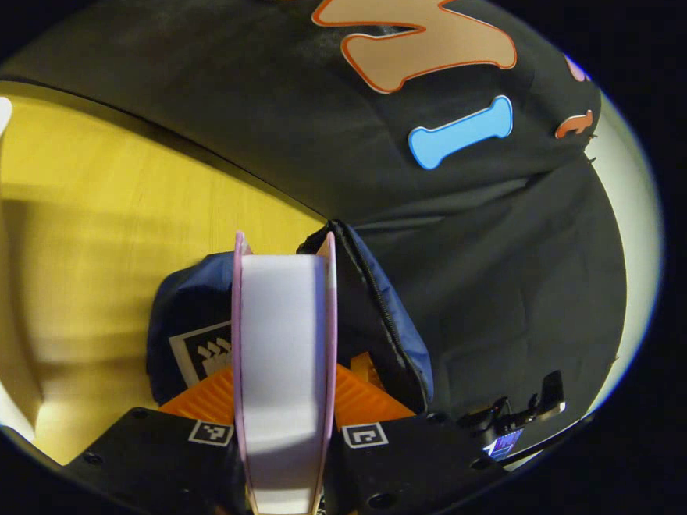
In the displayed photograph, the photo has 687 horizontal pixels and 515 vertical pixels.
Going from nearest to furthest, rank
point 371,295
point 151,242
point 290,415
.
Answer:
point 290,415 < point 371,295 < point 151,242

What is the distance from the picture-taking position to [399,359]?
0.126 m

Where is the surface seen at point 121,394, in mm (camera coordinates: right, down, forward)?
(-253, 198, 165)

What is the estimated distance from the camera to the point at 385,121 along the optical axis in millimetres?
347

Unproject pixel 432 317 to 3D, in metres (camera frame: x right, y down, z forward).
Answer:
(0.284, 0.210, 0.730)

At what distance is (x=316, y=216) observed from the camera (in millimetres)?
719

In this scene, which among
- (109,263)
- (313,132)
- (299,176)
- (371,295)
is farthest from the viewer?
(299,176)

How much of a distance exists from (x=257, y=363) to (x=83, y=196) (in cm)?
34.8

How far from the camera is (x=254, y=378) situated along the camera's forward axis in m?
0.083

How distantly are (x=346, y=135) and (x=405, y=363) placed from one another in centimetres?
38.3

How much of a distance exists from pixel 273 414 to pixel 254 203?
0.509 m

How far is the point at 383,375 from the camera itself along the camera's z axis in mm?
133

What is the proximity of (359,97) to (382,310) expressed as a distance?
0.324 m

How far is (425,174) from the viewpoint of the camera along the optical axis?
532 millimetres

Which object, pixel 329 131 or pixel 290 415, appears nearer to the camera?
pixel 290 415

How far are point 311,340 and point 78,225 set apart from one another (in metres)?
0.333

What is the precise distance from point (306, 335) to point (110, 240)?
1.035ft

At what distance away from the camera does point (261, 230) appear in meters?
0.512

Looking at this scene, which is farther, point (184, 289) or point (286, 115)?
point (286, 115)

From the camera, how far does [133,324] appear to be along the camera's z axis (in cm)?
22.0

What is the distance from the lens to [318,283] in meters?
0.101

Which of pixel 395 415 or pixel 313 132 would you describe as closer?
pixel 395 415

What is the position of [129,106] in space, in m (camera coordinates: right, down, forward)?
(-0.285, -0.251, 0.188)
